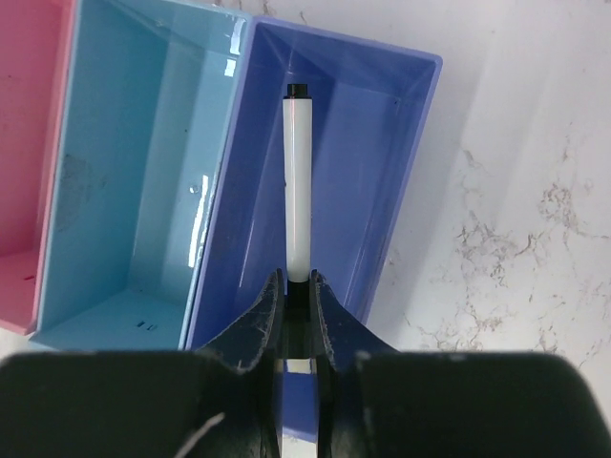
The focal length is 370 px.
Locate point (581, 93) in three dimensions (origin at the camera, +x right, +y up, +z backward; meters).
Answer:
(0.147, 0.072, -0.195)

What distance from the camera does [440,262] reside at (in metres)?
0.218

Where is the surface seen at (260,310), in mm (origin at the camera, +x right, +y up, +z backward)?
(-12, -23, -104)

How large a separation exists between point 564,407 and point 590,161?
0.722 feet

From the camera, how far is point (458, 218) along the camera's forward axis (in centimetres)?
21.3

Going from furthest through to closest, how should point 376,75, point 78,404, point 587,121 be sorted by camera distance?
point 587,121 → point 376,75 → point 78,404

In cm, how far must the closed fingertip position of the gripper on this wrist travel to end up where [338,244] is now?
7.7

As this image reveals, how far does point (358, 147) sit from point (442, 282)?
0.093 metres

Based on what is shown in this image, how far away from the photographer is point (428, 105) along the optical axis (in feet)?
0.461

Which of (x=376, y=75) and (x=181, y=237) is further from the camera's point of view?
(x=181, y=237)

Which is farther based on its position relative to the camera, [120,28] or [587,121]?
[587,121]

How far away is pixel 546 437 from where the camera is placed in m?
0.029

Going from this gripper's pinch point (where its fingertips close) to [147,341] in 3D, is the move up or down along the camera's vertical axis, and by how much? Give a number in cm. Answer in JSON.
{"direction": "down", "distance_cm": 3.8}

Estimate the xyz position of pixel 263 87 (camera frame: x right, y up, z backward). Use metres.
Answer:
(-0.019, 0.067, -0.174)

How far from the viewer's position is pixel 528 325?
0.709 ft

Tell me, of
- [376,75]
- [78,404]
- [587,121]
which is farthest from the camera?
[587,121]

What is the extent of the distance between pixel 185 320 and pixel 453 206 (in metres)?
0.155

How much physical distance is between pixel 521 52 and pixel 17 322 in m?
0.288

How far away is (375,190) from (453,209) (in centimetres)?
4.6

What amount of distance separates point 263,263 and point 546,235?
0.164 metres

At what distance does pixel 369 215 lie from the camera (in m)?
0.215

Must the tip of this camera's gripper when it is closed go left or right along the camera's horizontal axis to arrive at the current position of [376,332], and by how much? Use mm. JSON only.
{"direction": "right", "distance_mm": 19}

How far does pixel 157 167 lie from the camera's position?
0.751 feet

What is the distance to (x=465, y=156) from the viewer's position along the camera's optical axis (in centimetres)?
20.8

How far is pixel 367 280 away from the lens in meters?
0.178

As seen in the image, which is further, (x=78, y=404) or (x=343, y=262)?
(x=343, y=262)

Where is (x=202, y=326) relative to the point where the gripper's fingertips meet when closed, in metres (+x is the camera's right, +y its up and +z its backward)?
(-0.046, -0.025, -0.026)
